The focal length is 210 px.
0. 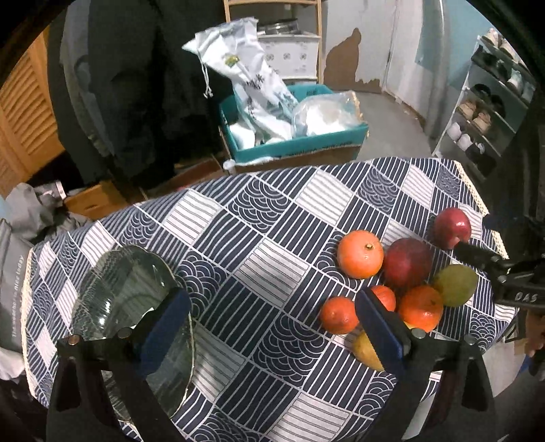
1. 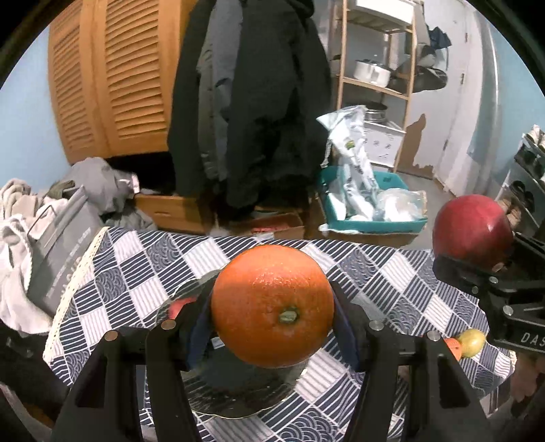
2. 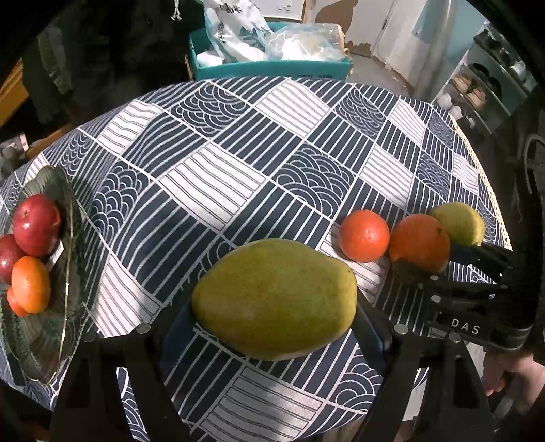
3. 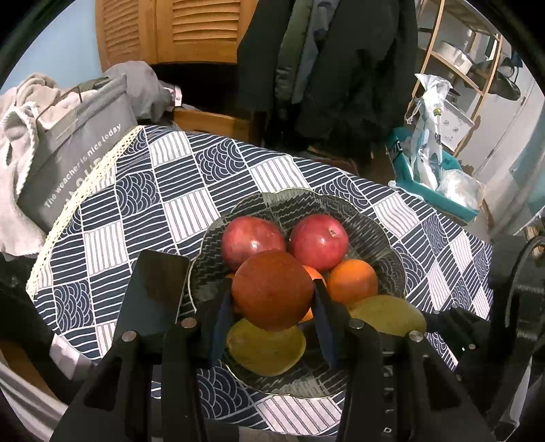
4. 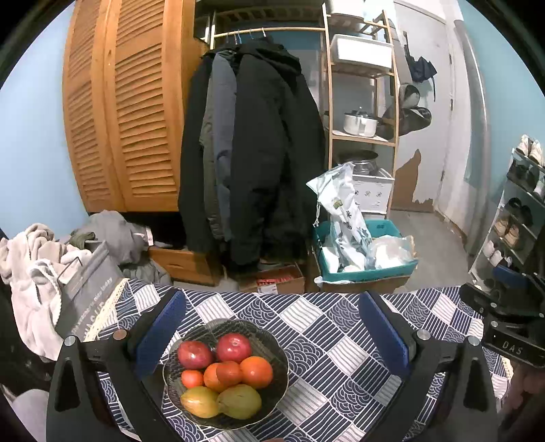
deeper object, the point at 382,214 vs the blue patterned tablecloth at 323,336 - The point at 382,214.
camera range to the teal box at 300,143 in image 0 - 432 mm.
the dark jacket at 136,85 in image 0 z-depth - 298 mm.
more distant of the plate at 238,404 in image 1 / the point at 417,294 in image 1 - The point at 417,294 in image 1.
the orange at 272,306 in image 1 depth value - 78 mm.
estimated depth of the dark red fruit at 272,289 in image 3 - 98 mm.
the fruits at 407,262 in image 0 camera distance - 216 mm.
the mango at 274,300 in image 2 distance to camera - 80 mm.
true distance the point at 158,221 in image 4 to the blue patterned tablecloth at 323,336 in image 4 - 940 mm.
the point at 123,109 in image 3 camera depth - 302 mm.
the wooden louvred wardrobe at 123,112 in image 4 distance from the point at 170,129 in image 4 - 251 mm.
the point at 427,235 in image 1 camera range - 1013 mm.
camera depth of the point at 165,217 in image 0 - 295 mm.
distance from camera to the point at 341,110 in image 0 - 444 mm.
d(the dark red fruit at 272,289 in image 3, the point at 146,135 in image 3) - 398 mm.
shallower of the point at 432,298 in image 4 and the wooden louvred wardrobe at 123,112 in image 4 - The point at 432,298 in image 4.
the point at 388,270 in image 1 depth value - 392 mm.
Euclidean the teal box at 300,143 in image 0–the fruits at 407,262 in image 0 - 333 mm.
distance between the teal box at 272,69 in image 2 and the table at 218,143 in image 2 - 259 mm.
